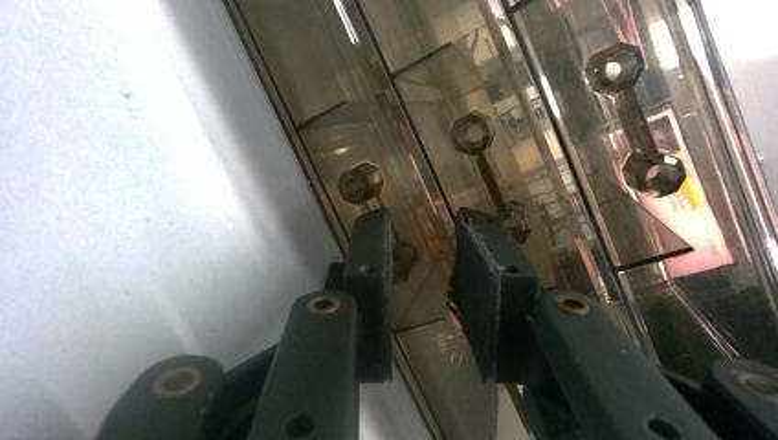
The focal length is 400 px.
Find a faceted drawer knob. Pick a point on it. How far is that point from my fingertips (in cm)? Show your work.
Where the fingertips would meet: at (419, 242), depth ≈ 11.2 cm
Faceted drawer knob: at (362, 180), depth ≈ 11.3 cm
Forward = object depth − fingertip depth = 11.3 − 11.2 = 0.1 cm
Right of the fingertips ≈ -1.6 cm
Down from the fingertips ≈ -1.7 cm
Total distance = √(forward² + right² + down²) = √(0.1² + (-1.6)² + (-1.7)²) = 2.3 cm
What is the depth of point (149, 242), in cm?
7.3
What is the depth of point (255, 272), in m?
0.09
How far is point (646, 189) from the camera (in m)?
0.09
